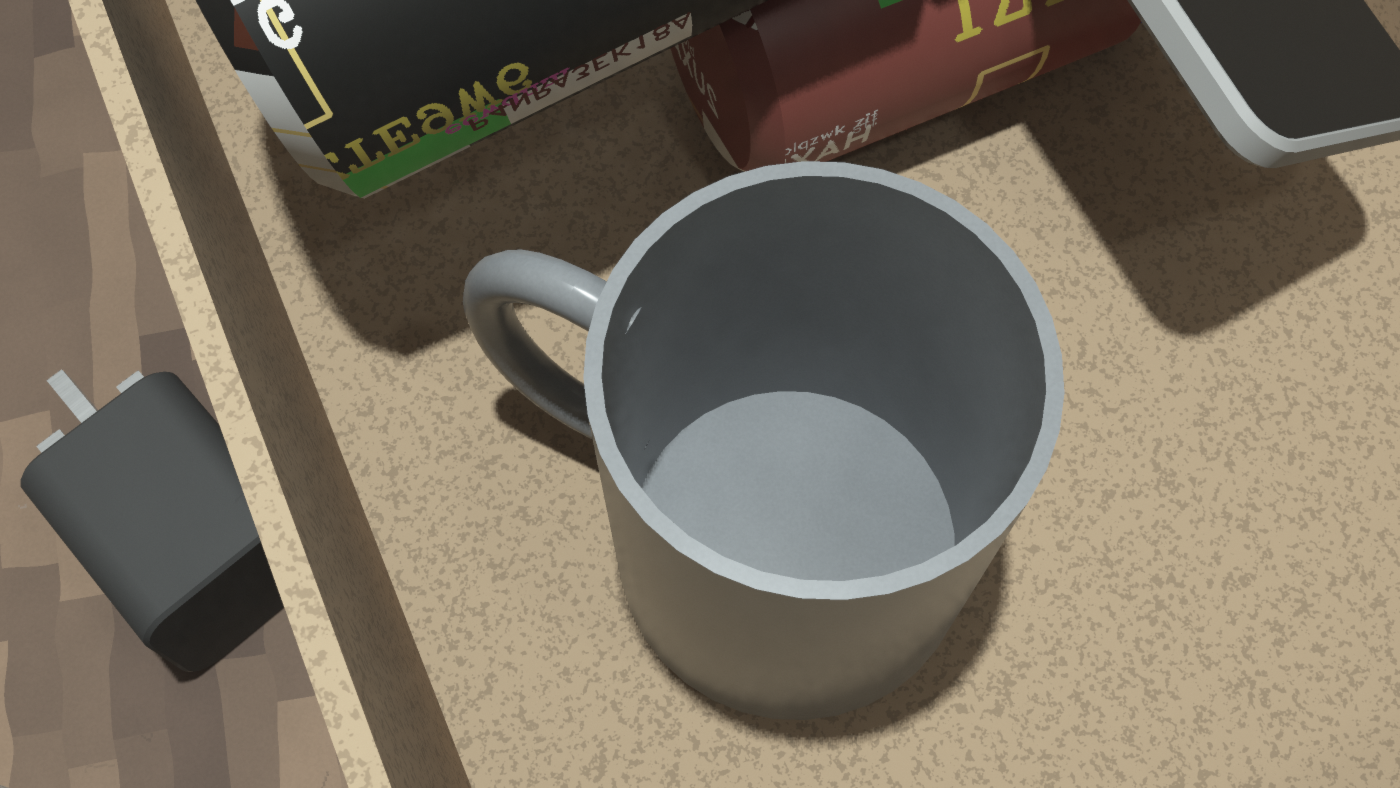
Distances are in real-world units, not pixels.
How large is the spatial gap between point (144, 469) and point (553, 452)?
91 mm

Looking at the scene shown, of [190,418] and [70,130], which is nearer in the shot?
[190,418]

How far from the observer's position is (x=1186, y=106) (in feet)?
1.248

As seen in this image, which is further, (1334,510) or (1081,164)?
(1081,164)

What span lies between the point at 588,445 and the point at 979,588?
0.097 meters

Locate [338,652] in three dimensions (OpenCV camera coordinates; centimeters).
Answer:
(-5.1, 3.7, 20.6)

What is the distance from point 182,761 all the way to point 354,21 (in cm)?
17.0

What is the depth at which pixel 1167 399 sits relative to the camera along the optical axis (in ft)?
1.140

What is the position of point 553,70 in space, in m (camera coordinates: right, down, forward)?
(-0.027, -0.060, 0.269)

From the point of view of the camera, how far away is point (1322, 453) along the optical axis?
0.342 metres

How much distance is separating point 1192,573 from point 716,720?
0.114 metres

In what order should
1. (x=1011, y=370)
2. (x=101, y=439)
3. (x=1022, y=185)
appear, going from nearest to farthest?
(x=1011, y=370), (x=101, y=439), (x=1022, y=185)

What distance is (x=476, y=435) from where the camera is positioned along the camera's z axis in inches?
13.58

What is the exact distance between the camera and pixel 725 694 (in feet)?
1.013

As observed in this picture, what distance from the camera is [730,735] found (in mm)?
317

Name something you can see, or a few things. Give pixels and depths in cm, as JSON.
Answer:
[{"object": "plug", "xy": [157, 517], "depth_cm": 30.1}]

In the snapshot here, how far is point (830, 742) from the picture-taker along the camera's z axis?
31.6 cm

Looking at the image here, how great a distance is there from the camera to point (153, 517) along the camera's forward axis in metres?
0.301
